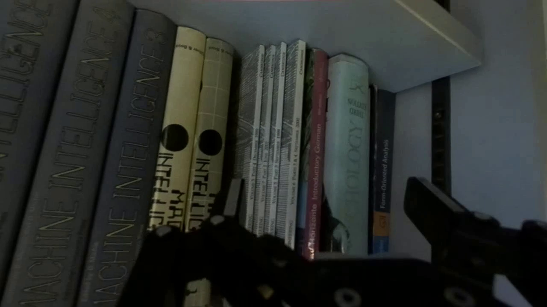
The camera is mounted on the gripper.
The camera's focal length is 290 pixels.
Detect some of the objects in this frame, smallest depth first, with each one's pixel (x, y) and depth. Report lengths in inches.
1. dark gray book: [45, 268], 7.7 in
2. dark gray book: [34, 36], 7.8 in
3. dark gray book: [119, 228], 8.7 in
4. cream book: [285, 230], 9.2 in
5. cream book: [168, 206], 9.5 in
6. white shelf board: [404, 44], 9.8 in
7. light green book: [345, 208], 9.9 in
8. cream book: [277, 99], 10.1 in
9. cream book: [264, 129], 10.1 in
10. cream book: [207, 160], 10.2 in
11. red book: [314, 110], 10.2 in
12. black metal shelf rail: [441, 176], 10.8 in
13. cream book: [251, 75], 11.0 in
14. dark gray book: [383, 102], 12.9 in

